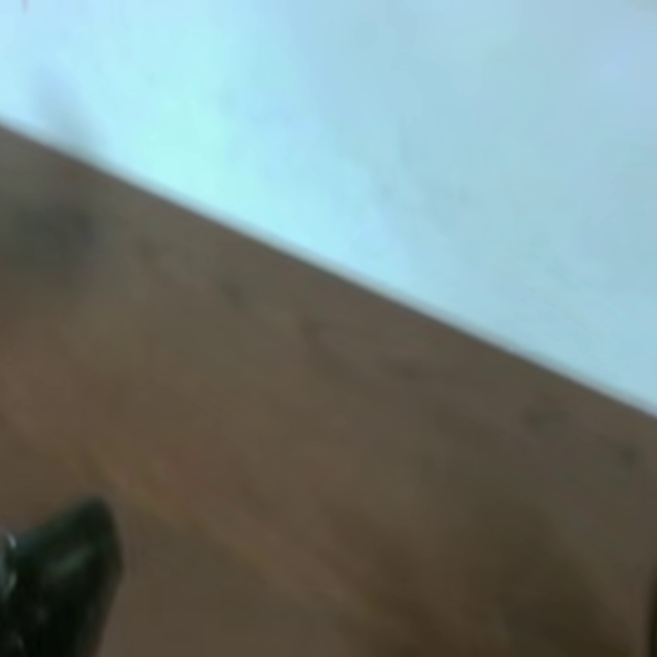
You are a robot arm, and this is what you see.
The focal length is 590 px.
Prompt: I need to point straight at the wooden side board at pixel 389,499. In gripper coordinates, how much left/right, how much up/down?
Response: left 0.3cm and down 24.2cm

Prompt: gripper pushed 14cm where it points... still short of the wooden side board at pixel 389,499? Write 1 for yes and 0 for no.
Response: 1

